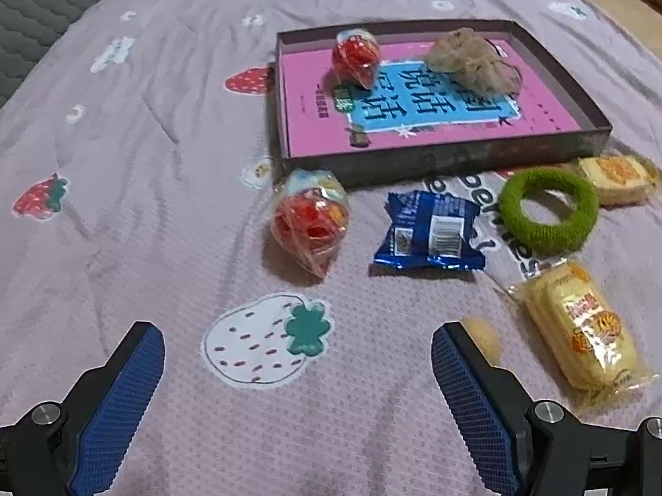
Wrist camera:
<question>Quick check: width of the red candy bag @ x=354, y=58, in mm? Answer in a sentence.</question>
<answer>The span of the red candy bag @ x=354, y=58 from edge to edge is 47 mm.</answer>
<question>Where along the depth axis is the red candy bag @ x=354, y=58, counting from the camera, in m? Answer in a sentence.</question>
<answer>In camera coordinates, the red candy bag @ x=354, y=58 has a depth of 0.377 m.</answer>
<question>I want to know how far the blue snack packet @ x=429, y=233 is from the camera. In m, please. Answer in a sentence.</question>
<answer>Measured from the camera, the blue snack packet @ x=429, y=233 is 0.255 m away.</answer>
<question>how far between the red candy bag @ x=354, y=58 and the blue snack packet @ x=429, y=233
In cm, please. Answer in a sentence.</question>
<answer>As the crow flies, the red candy bag @ x=354, y=58 to the blue snack packet @ x=429, y=233 is 20.6 cm.</answer>
